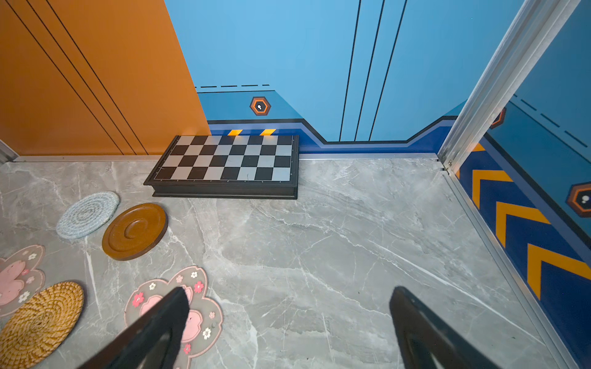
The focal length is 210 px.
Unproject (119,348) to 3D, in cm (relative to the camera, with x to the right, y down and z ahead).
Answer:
(-5.0, 4.7, 6.1)

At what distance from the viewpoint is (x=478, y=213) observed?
1.446 feet

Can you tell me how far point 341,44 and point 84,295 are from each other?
58.3 cm

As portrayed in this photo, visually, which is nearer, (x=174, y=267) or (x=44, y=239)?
(x=174, y=267)

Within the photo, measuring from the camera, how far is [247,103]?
0.46 m

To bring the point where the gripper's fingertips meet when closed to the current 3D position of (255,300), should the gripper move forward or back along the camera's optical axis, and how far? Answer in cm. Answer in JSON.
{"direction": "forward", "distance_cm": 21.4}

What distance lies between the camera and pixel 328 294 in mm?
310

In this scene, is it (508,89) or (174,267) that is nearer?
(174,267)

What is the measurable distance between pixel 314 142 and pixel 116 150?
54.8 cm

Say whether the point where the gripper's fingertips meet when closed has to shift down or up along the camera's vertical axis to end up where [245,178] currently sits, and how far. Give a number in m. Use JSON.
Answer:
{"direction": "up", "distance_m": 0.051}

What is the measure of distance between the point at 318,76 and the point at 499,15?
299 mm

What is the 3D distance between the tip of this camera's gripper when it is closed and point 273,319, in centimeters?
24.2

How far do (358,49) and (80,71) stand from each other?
565 mm

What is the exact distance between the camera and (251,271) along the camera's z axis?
337 mm

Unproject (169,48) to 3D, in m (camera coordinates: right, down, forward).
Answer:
(-0.226, -0.232, 0.394)

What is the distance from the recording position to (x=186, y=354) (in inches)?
10.72

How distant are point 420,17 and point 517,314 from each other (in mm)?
439

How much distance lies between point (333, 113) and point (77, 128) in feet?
2.13

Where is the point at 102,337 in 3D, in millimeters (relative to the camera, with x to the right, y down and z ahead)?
(-261, 209, 290)

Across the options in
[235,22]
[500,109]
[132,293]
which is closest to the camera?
[132,293]

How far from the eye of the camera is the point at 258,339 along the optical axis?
0.914 feet

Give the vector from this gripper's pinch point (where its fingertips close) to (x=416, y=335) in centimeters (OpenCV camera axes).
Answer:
(4.9, 0.4, -1.7)

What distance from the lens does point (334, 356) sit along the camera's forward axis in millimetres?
265

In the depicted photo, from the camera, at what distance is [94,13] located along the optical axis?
1.182 ft

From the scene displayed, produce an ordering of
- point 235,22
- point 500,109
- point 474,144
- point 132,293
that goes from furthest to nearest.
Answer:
point 474,144, point 500,109, point 235,22, point 132,293

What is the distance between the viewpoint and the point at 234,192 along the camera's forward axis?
0.43m

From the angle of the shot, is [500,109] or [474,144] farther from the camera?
[474,144]
